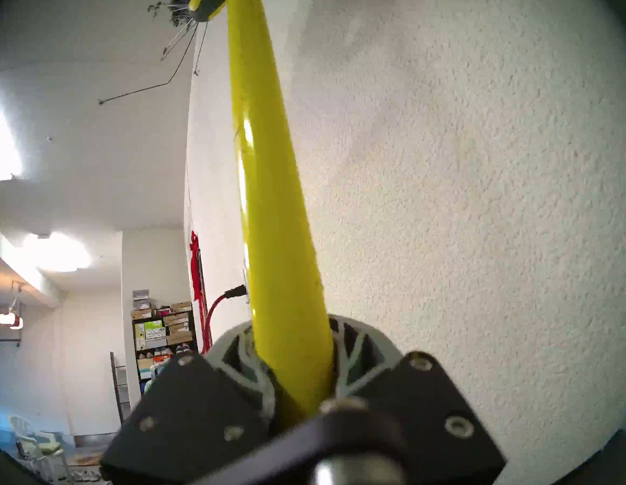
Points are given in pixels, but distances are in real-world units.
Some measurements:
(1) What's the straight distance from the spot at (492, 402) over to the spot at (177, 323)? Answer in a sentence.
Solution: A straight line from the spot at (492, 402) to the spot at (177, 323) would be 351.4 cm long.
(2) Find the distance between the spot at (507, 120) and the spot at (476, 369). Answer in a sentence.
Solution: The Euclidean distance from the spot at (507, 120) to the spot at (476, 369) measures 17.5 cm.
(3) Farther one, the spot at (492, 402) or the spot at (149, 143)? Answer in a sentence.
Solution: In terms of distance to the camera, between the spot at (492, 402) and the spot at (149, 143) the larger belongs to the spot at (149, 143).
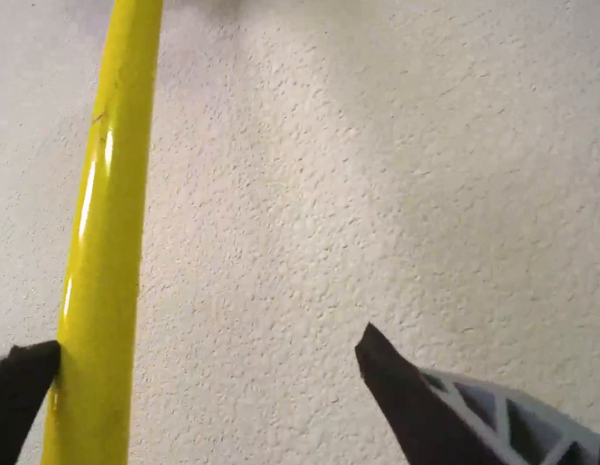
(4) What's the straight distance from the spot at (390, 112) over to the spot at (248, 11)? Answer in a sentence.
Solution: A straight line from the spot at (390, 112) to the spot at (248, 11) would be 13.9 cm long.
(5) Find the distance between the spot at (490, 24) and the spot at (426, 311). Answer in a sentence.
Solution: The Euclidean distance from the spot at (490, 24) to the spot at (426, 311) measures 16.1 cm.
(6) Farther one, the spot at (554, 357) or the spot at (250, 386)? Answer in a sentence.
Solution: In terms of distance to the camera, between the spot at (554, 357) and the spot at (250, 386) the larger belongs to the spot at (250, 386).
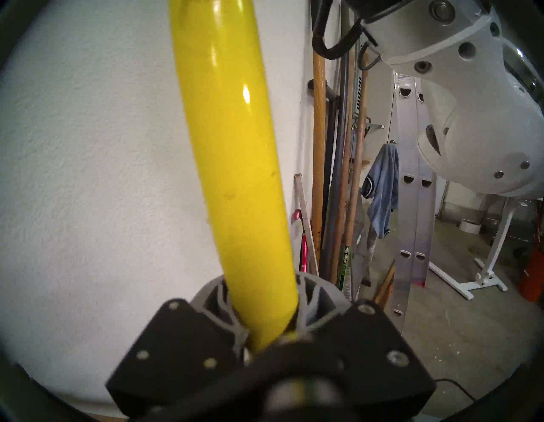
(7) What's the straight distance from the spot at (417, 184) over to the spot at (293, 124)? Answer in a sentence.
Solution: A straight line from the spot at (417, 184) to the spot at (293, 124) would be 50.2 cm long.
(8) Find the distance between the spot at (71, 137) and the spot at (431, 319). Answer in a sentence.
Solution: The Euclidean distance from the spot at (71, 137) to the spot at (431, 319) measures 150.2 cm.
(9) Farther one, the spot at (431, 319) or the spot at (419, 284)? Answer in a sentence.
Solution: In terms of distance to the camera, between the spot at (431, 319) and the spot at (419, 284) the larger belongs to the spot at (431, 319).
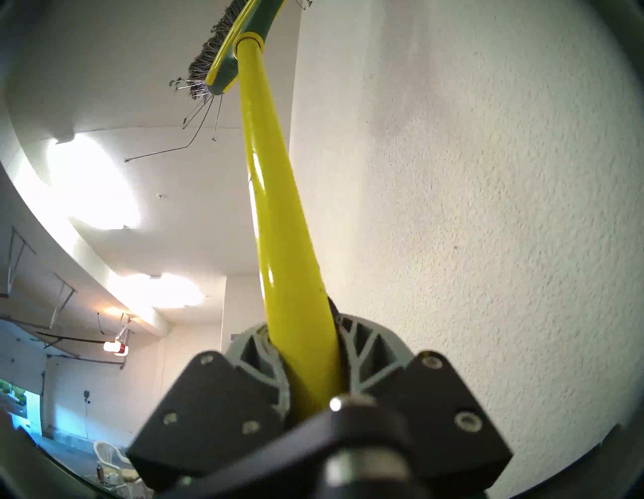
(10) What's the straight distance from the spot at (524, 245) over to the spot at (105, 308)? Answer in a sentence.
Solution: A straight line from the spot at (524, 245) to the spot at (105, 308) would be 545.9 cm long.
(11) Find the distance between the spot at (522, 237) and the spot at (140, 394). Answer in a sentence.
Solution: The Euclidean distance from the spot at (522, 237) to the spot at (140, 394) measures 631.9 cm.
(12) Farther one, the spot at (522, 237) or the spot at (464, 175)? Answer in a sentence.
Solution: In terms of distance to the camera, between the spot at (522, 237) and the spot at (464, 175) the larger belongs to the spot at (464, 175).
